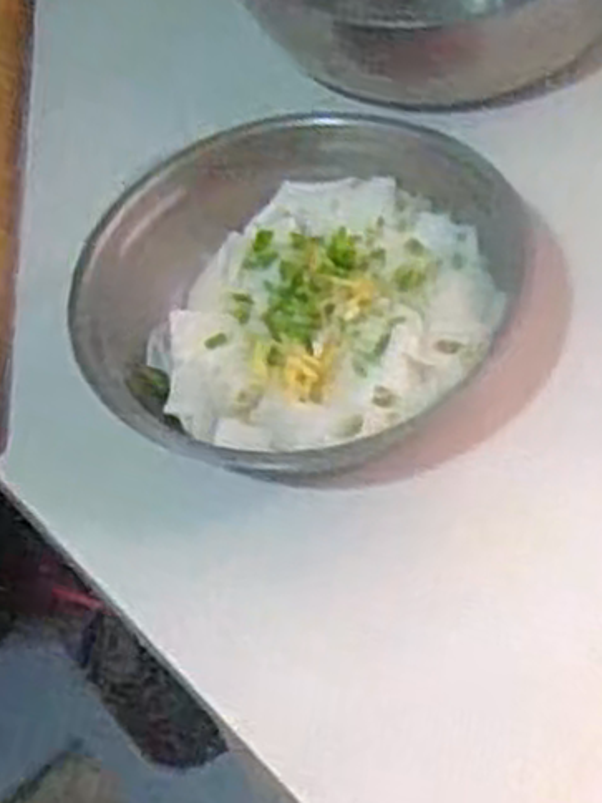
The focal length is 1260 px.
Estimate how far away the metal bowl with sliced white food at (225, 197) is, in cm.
69.4
